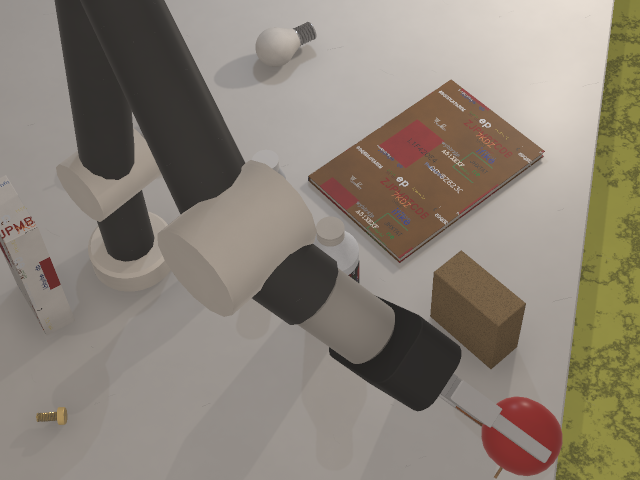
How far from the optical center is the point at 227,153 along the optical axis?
0.78 metres

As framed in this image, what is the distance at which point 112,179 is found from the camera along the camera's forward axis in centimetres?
116.5

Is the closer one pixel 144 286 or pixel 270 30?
pixel 144 286

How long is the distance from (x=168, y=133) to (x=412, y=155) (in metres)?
0.66

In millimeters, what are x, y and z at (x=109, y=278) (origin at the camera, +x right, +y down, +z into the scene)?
(-240, 44, 1287)

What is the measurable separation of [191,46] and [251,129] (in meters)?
0.18

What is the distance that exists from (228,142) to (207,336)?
51.5 centimetres

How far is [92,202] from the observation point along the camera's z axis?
1.17 m

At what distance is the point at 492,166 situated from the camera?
1382mm

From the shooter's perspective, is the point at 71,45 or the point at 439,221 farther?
the point at 439,221

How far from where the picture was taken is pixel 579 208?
4.437 feet

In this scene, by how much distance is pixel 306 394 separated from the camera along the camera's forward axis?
3.996 feet

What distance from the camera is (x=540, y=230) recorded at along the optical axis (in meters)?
1.33

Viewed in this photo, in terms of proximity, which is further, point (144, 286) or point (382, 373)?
point (144, 286)

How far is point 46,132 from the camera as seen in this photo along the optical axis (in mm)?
1456

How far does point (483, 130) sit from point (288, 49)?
0.28 metres

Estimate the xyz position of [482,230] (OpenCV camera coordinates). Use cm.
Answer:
(19.3, -1.1, 133.8)
